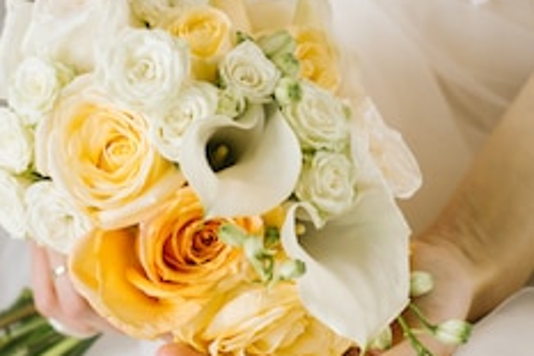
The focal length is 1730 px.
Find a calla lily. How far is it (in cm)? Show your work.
Pixel: (351, 262)
Edges: (360, 184), (360, 345)
Span in pixels = 345 - 184 = 161 px
Physical span ≈ 7.1 cm
Distance = focal length * physical span / span in pixels = 1730 * 7.1 / 161 = 76.3 cm
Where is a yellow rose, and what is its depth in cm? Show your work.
Pixel: (161, 269)
Edges: (81, 290), (262, 230)
Span in pixels = sqrt((262 - 81)^2 + (290 - 230)^2) = 191 px
Physical span ≈ 8.8 cm
Distance = focal length * physical span / span in pixels = 1730 * 8.8 / 191 = 79.7 cm
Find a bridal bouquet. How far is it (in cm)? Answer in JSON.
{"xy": [195, 173], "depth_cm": 73.5}
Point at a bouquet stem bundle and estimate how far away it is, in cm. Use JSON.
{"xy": [21, 354], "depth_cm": 109.4}
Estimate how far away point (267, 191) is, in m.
0.746
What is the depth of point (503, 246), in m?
0.990
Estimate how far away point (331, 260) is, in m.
0.765
